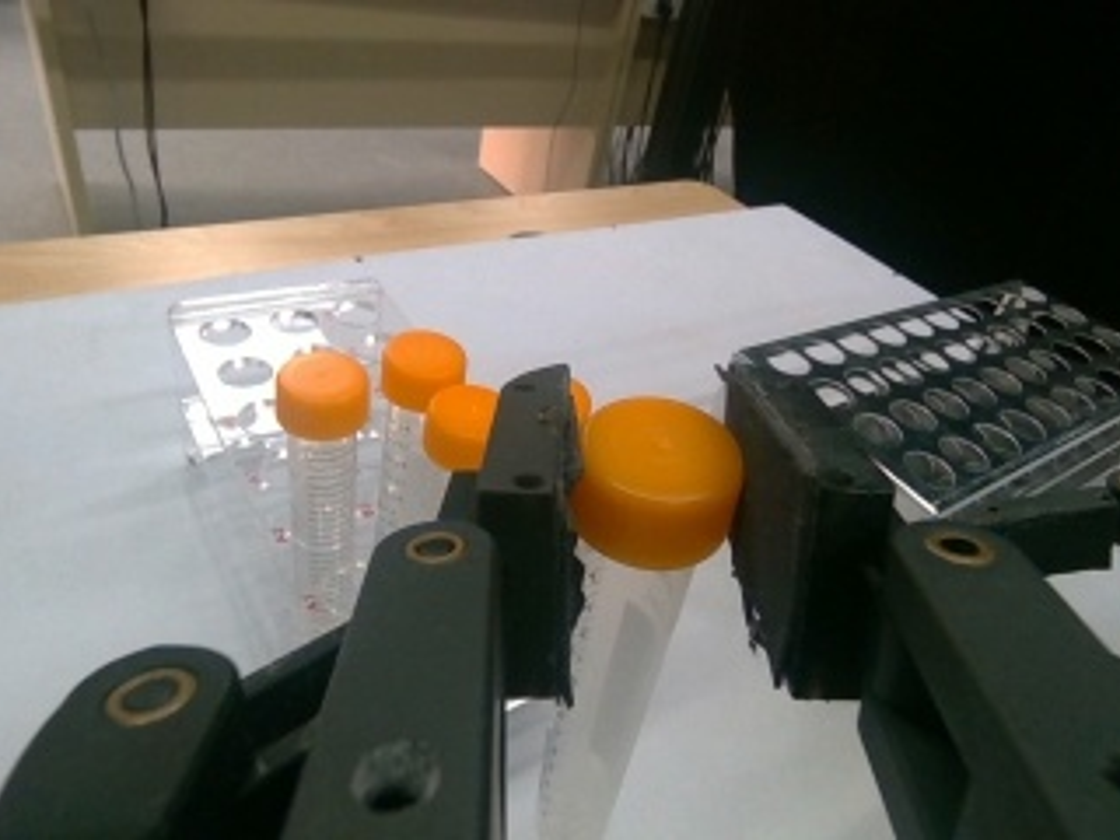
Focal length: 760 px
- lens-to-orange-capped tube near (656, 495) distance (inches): 4
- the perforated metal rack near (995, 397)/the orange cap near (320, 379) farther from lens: perforated metal rack
